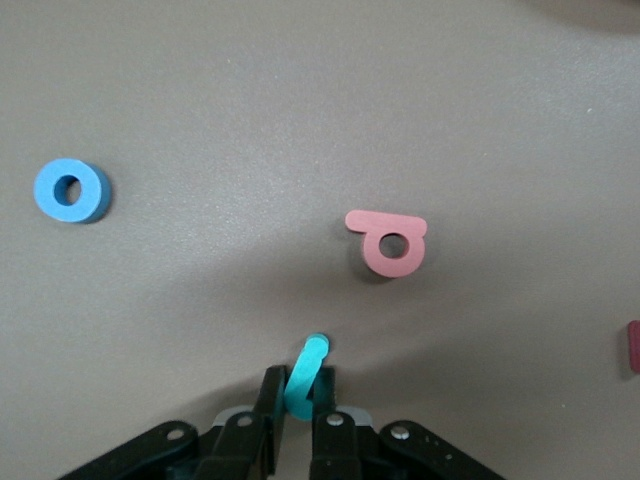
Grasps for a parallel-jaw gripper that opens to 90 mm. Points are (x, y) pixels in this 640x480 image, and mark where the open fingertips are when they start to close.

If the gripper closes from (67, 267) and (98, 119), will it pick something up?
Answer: Yes

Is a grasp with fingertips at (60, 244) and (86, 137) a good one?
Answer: Yes

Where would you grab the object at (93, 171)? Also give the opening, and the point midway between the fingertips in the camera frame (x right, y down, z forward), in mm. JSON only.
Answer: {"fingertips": [[63, 249], [88, 134]], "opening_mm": 47, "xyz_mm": [-98, -21, 153]}

